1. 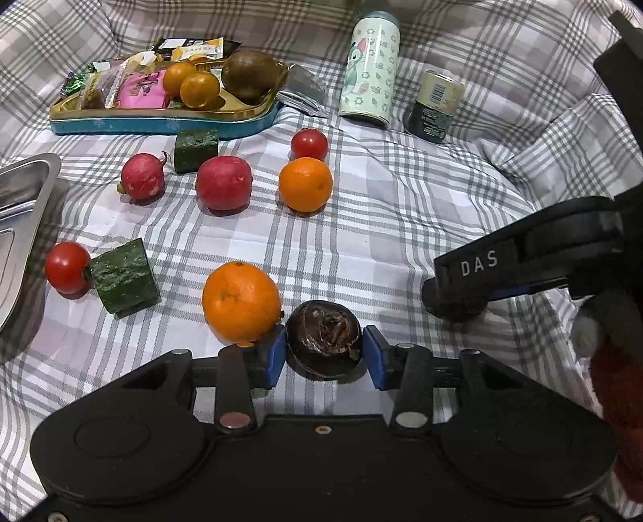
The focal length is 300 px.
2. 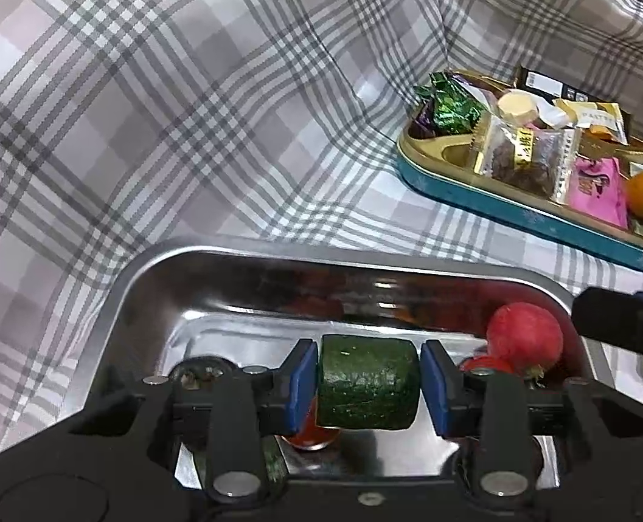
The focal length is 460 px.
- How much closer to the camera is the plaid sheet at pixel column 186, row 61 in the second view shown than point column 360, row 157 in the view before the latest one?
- 4.2 centimeters.
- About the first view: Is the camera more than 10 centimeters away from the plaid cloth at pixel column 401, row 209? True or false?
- True.
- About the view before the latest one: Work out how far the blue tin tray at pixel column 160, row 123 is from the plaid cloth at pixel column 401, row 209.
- About 24.5 centimeters.
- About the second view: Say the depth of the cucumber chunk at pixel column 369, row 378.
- About 13.2 centimeters.
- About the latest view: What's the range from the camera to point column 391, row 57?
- About 38.1 centimeters.
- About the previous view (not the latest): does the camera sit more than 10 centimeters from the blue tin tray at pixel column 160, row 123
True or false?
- True.
